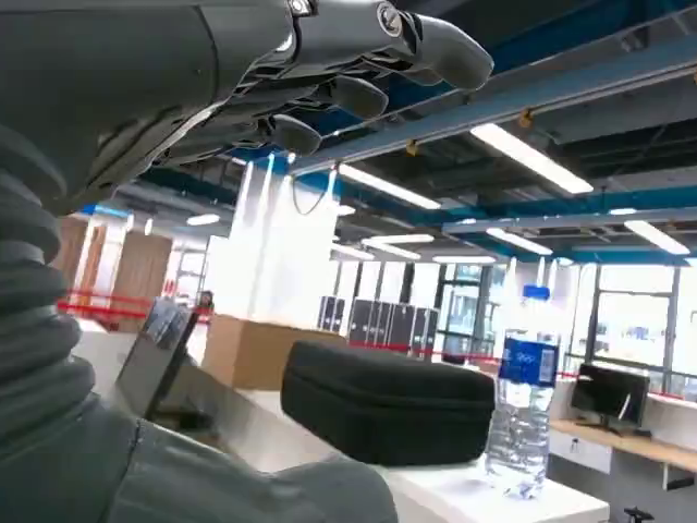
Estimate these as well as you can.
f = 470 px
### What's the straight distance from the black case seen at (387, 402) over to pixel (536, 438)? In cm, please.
approx. 16.3 centimetres

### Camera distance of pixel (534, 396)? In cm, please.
approx. 47.4 centimetres

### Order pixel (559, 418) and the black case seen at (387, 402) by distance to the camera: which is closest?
the black case seen at (387, 402)

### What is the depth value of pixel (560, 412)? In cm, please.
approx. 223.9 centimetres

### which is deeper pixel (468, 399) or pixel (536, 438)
pixel (468, 399)

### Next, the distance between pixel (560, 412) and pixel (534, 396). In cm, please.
approx. 205.9 centimetres

